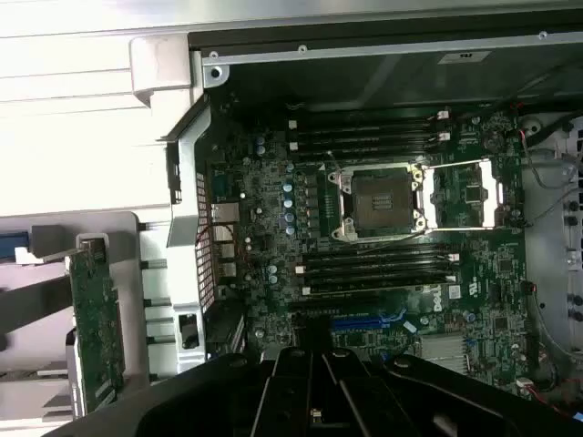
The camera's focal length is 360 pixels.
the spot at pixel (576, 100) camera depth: 357 millimetres
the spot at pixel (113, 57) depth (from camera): 361 millimetres
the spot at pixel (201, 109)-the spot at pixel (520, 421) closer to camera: The spot at pixel (520, 421)
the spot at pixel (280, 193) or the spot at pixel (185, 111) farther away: The spot at pixel (280, 193)
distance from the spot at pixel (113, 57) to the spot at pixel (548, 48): 373 millimetres
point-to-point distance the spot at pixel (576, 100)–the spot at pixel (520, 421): 407 millimetres
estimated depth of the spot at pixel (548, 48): 222 millimetres
